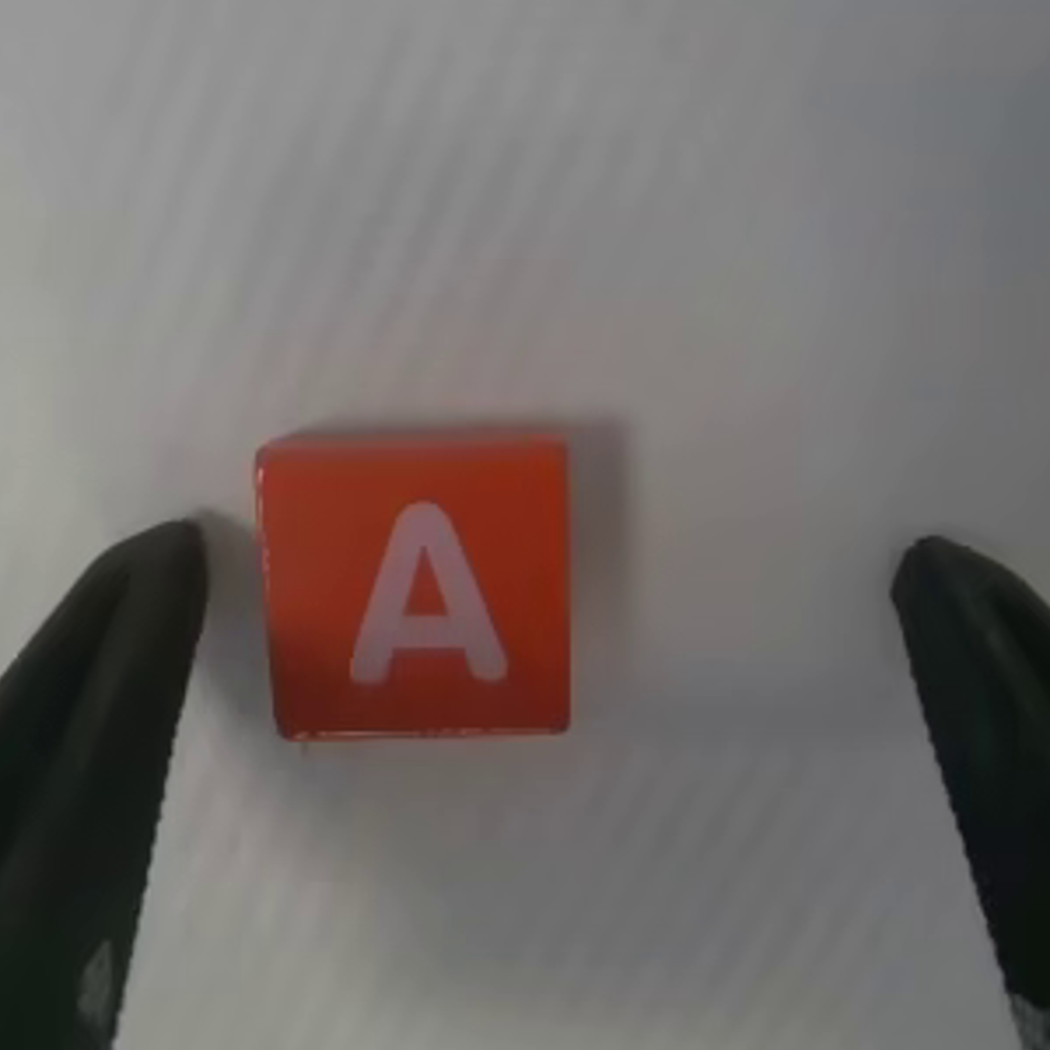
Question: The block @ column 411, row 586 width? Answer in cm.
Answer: Around 2.9 cm across.

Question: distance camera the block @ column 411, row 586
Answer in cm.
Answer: It's 11.0 cm away.

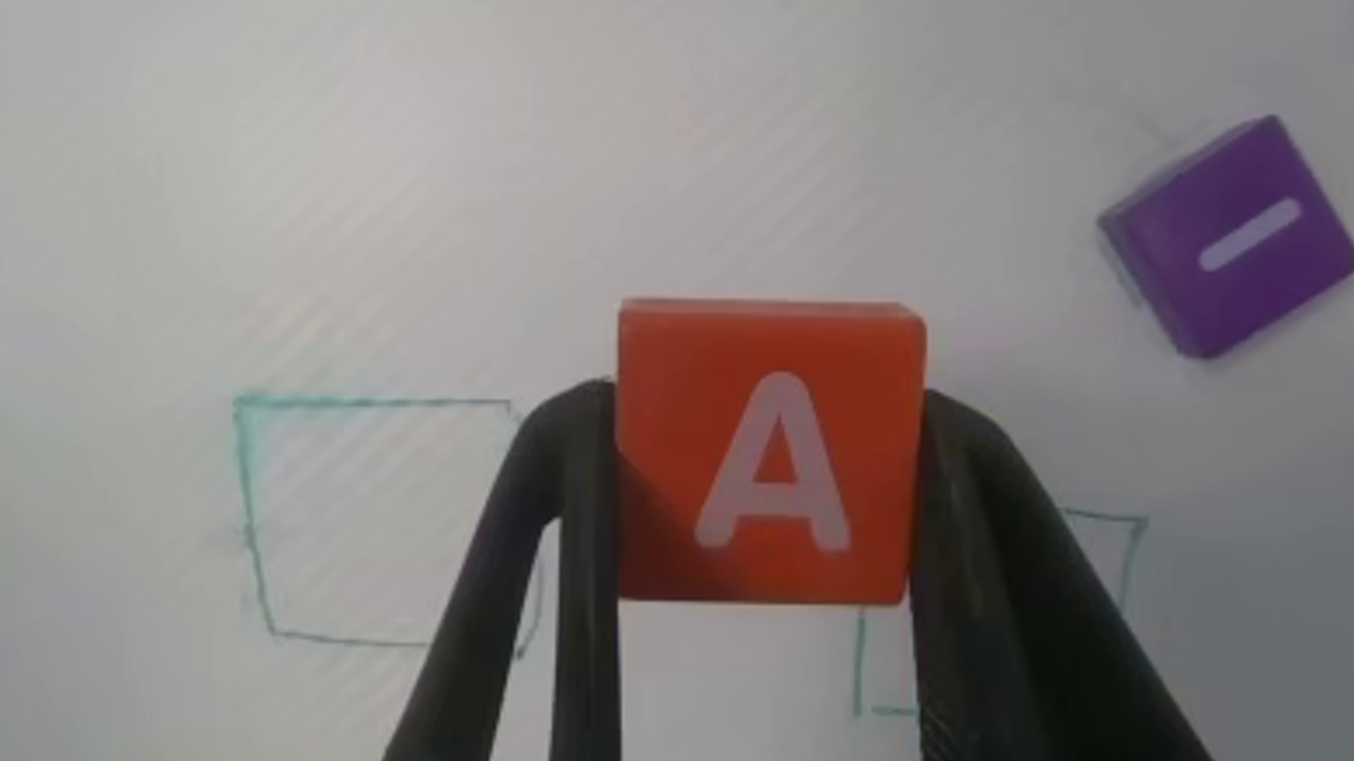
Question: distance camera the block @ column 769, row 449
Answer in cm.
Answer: It's 11.3 cm away.

